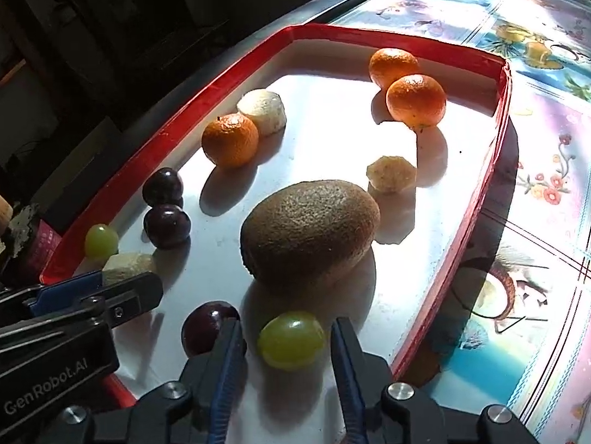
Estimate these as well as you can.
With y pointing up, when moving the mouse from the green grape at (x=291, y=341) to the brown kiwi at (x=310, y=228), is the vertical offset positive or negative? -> Positive
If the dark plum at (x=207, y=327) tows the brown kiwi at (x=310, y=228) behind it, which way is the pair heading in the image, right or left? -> Left
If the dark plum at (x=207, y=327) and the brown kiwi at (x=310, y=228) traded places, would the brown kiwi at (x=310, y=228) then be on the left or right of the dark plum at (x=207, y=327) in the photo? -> Left
